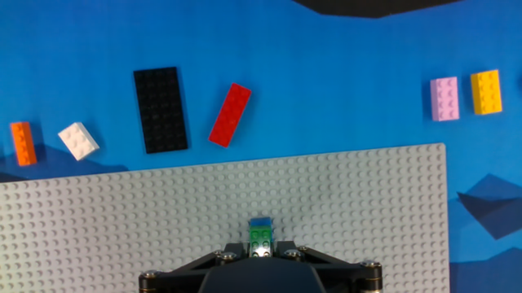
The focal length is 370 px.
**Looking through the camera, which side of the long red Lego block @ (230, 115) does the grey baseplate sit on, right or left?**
left

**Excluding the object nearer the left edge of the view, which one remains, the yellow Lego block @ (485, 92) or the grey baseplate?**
the yellow Lego block

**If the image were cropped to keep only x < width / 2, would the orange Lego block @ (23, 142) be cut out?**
no

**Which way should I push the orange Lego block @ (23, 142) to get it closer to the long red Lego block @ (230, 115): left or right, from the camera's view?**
right

